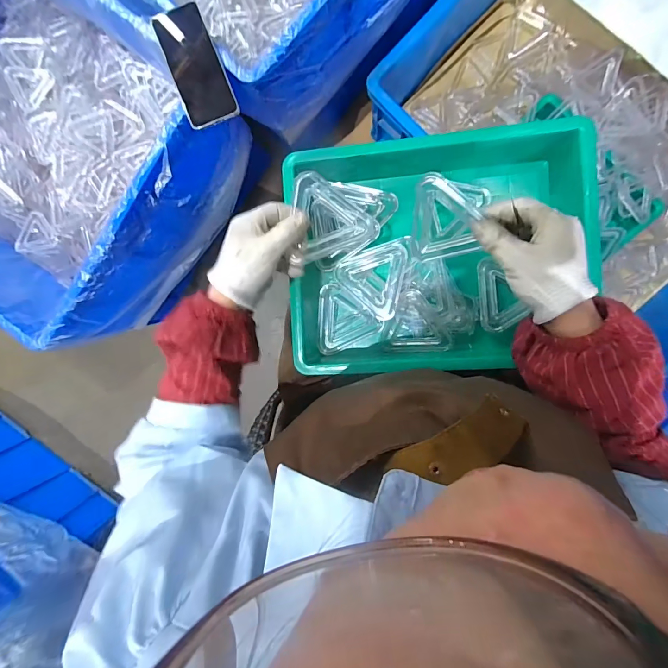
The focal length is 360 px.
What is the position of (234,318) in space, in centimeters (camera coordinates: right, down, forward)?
(-9.7, -1.6, 35.8)

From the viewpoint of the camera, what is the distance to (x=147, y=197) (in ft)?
1.946

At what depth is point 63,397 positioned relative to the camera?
3.638ft

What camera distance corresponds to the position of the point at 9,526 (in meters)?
0.863

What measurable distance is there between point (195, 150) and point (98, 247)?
224 millimetres

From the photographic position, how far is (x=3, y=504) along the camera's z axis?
2.946 feet

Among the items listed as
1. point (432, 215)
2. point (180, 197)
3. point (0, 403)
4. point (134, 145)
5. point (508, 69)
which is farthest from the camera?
point (0, 403)

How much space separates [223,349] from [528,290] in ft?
0.913

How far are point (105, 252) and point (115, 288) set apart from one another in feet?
0.232

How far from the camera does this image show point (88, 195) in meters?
0.753

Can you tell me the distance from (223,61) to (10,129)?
58.4cm

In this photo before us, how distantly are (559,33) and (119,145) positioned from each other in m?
0.998

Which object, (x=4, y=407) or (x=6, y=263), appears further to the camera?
(x=4, y=407)

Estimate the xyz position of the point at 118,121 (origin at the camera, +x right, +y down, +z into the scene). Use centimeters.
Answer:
(-43.0, -42.7, 72.4)

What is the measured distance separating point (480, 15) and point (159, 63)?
0.730 m

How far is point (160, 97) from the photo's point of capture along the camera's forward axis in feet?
2.383

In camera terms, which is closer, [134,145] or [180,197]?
[180,197]

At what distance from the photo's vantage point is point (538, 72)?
80.2cm

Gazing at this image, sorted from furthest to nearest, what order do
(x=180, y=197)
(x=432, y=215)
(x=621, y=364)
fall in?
(x=180, y=197) > (x=432, y=215) > (x=621, y=364)

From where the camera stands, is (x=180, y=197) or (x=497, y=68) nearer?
(x=180, y=197)

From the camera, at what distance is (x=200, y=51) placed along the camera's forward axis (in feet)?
1.748

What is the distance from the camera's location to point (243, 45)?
725 millimetres

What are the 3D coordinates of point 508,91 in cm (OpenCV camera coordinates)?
(40.3, -56.2, 81.3)
